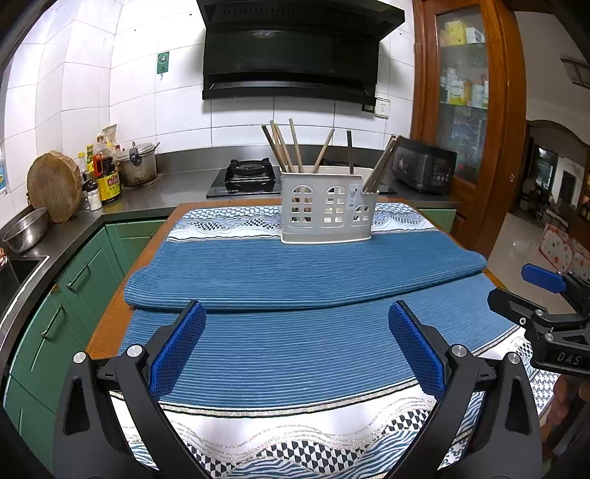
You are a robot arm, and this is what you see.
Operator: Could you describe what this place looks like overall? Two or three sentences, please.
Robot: This is a kitchen with white tiled walls, green cabinets and dark countertops, seen past the black arms and blue pads of grippers. In the middle is a wooden table covered by a patterned blue and white cloth, partly folded over, with a grey holder of sticks at its far end. A black range hood hangs over a stove at the back, and a wooden-framed glass cabinet stands on the right.
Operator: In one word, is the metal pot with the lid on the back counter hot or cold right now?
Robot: Unknown
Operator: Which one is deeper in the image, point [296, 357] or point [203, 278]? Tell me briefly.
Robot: In this photo, of point [203, 278] and point [296, 357], the more distant one is point [203, 278].
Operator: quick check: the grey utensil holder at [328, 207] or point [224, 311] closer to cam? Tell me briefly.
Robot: For the grey utensil holder at [328, 207] versus point [224, 311], closer to the camera is point [224, 311].
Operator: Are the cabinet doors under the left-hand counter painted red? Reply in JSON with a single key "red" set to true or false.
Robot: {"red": false}
